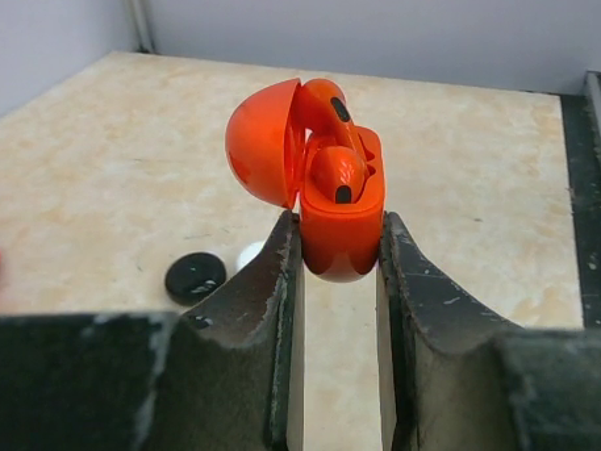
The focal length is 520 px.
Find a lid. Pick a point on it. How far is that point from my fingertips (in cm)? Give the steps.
Where the fingertips would meet: at (345, 226), depth ≈ 14.9 cm
Lid: at (263, 138), depth ≈ 11.1 cm
Ahead = object depth − fingertip depth = 11.1 − 14.9 = -3.8 cm
Right of the fingertips ≈ -1.8 cm
Down from the fingertips ≈ -2.4 cm
Straight-line distance = √(ahead² + right² + down²) = √((-3.8)² + (-1.8)² + (-2.4)²) = 4.8 cm
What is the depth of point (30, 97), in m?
0.716
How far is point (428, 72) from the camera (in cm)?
79.6
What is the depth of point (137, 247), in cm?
46.0
